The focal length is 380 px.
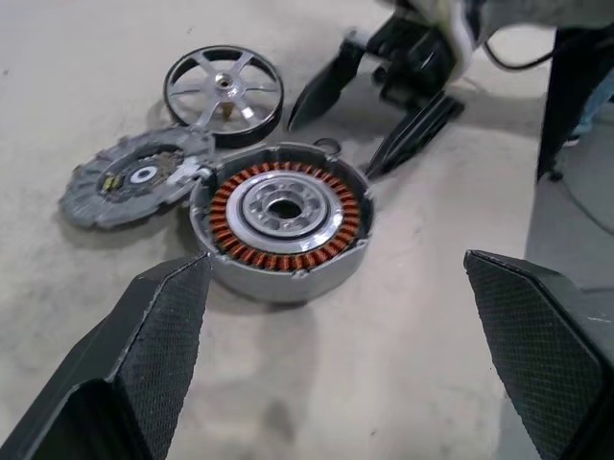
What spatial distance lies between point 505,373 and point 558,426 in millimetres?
19

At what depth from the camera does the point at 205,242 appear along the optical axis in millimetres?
182

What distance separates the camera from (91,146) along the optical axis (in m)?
0.241

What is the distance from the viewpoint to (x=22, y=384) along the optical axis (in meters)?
0.150

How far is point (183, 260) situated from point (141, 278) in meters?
0.017

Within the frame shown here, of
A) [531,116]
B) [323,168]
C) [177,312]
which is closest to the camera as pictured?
[177,312]

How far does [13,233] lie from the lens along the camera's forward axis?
0.195 meters

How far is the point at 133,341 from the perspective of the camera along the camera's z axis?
0.062m

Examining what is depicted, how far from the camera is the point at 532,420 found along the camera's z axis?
0.073m

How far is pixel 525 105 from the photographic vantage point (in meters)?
0.306

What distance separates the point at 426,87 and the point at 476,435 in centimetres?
17.9

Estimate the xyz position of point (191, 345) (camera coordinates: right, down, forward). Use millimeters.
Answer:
(-29, 27, 91)

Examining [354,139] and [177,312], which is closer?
[177,312]

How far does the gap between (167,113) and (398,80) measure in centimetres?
15.8

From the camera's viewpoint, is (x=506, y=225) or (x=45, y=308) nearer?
(x=45, y=308)

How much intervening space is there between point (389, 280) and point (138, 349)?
0.147 m

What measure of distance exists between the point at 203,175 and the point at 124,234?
0.175ft

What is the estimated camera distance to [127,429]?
0.198 feet

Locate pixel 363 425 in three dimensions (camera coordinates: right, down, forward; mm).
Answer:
(22, 78, 151)

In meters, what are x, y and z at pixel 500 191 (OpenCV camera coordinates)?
(0.124, -0.028, 0.243)

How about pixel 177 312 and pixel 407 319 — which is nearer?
pixel 177 312

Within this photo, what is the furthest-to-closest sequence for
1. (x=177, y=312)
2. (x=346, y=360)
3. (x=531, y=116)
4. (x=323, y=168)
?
1. (x=531, y=116)
2. (x=323, y=168)
3. (x=346, y=360)
4. (x=177, y=312)

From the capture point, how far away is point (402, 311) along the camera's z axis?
0.595 feet
